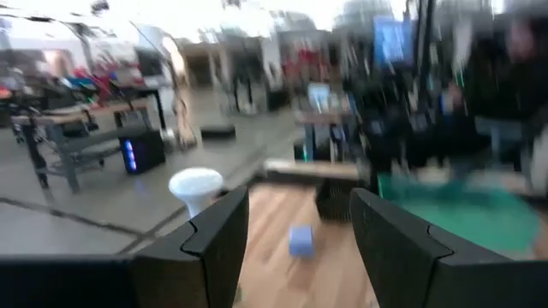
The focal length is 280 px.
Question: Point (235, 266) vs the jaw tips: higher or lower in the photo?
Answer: lower

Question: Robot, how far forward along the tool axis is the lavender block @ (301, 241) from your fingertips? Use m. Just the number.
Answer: 0.336

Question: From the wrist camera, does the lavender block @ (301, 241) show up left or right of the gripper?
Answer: right

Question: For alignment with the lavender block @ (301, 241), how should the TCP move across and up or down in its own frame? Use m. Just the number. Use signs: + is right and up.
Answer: [0.038, -0.272]

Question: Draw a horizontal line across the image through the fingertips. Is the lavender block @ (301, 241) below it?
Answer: yes

